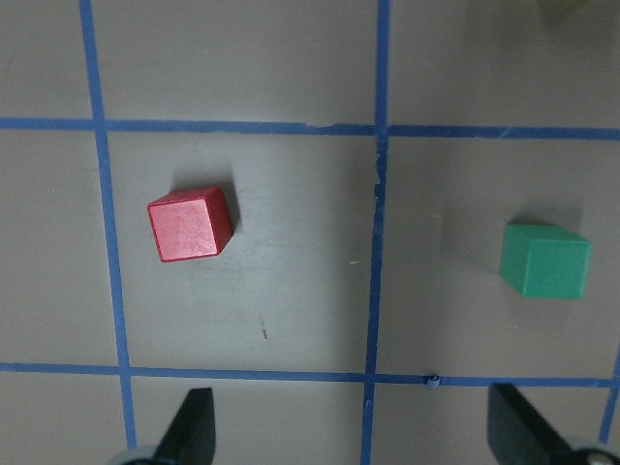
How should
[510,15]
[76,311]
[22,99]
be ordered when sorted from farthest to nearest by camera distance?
1. [76,311]
2. [22,99]
3. [510,15]

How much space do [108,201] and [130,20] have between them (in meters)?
0.153

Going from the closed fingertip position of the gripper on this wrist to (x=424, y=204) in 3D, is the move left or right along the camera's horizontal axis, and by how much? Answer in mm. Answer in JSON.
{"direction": "right", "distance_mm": 85}

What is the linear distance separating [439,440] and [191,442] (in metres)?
0.407

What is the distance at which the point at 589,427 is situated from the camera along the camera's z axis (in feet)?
1.484

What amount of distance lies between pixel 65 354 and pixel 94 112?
237 mm

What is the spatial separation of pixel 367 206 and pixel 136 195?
0.673ft

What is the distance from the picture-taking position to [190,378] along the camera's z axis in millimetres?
446

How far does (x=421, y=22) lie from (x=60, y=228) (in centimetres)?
35.8

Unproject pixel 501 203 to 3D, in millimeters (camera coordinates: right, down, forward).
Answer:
(164, -24, 393)

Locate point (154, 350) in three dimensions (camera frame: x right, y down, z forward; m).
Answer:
(-0.156, 0.116, 0.437)

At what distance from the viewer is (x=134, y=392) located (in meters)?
0.451

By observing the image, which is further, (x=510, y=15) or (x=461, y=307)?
(x=461, y=307)

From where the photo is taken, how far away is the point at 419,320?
0.423 metres

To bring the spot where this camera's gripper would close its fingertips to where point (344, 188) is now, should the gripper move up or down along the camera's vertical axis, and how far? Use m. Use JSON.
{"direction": "up", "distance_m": 0.096}

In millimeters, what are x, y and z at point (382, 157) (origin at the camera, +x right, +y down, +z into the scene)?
(58, -64, 383)

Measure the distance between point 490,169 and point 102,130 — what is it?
0.334 meters

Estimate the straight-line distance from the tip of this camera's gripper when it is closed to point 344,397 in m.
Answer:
0.307

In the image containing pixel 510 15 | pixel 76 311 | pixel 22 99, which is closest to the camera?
pixel 510 15

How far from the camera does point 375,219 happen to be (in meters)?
0.398

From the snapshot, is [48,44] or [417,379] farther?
[417,379]

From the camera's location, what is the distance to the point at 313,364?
1.439 feet

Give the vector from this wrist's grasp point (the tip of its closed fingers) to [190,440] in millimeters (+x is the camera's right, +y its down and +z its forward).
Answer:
(-45, -3, -42)

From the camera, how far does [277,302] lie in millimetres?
422

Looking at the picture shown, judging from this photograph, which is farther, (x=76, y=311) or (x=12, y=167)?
(x=76, y=311)

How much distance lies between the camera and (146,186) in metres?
0.395

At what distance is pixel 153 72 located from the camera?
368mm
